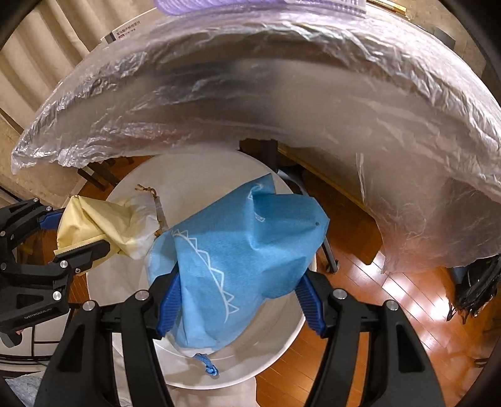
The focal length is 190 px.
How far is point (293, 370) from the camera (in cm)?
53.0
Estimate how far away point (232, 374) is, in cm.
14.0
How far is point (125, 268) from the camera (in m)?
0.241
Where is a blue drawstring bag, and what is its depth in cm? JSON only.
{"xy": [246, 250], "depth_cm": 8.3}
